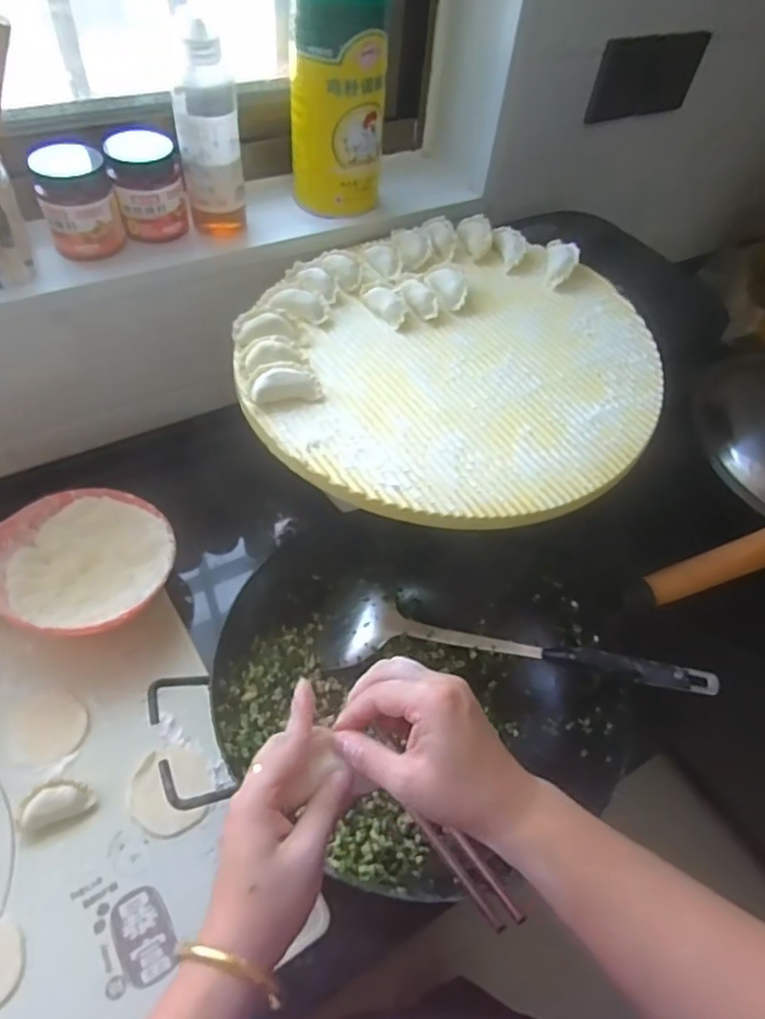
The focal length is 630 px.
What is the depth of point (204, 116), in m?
0.58
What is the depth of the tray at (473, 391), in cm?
58.9
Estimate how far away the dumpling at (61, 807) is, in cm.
51.0
